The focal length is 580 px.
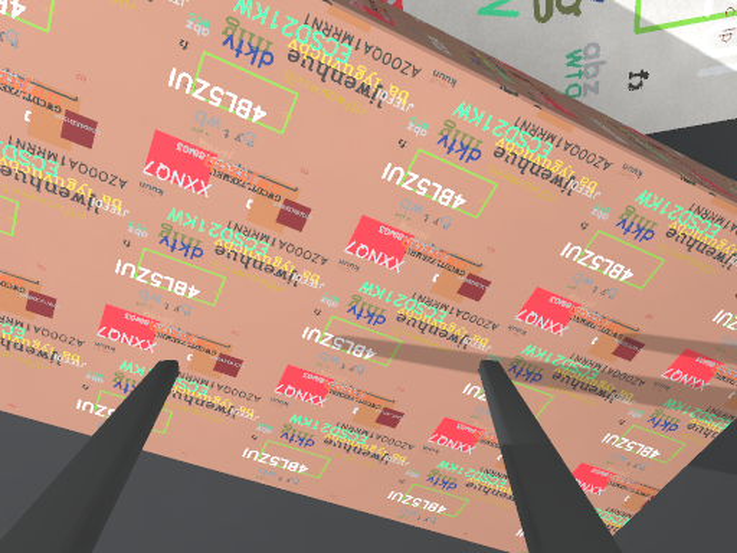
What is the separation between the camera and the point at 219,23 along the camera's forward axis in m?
0.120

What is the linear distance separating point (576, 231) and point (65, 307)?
13.5cm

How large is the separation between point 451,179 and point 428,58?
0.093 ft

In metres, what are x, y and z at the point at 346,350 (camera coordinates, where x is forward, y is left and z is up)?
(0.164, 0.006, -0.021)

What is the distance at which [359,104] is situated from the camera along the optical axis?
0.424 feet

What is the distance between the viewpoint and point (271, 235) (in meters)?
0.145

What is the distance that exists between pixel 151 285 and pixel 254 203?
0.121ft

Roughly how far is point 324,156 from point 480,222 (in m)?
0.042

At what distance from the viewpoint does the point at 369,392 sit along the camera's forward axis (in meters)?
0.172

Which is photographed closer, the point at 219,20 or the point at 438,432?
the point at 219,20

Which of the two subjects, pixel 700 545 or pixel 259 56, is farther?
pixel 700 545

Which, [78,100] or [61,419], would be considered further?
[61,419]

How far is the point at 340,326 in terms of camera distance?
0.160m

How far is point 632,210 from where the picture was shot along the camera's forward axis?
0.474 ft

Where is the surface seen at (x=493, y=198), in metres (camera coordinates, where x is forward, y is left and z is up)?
(0.142, -0.030, 0.019)

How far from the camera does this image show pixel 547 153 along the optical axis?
0.136 meters

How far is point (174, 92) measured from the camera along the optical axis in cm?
12.7
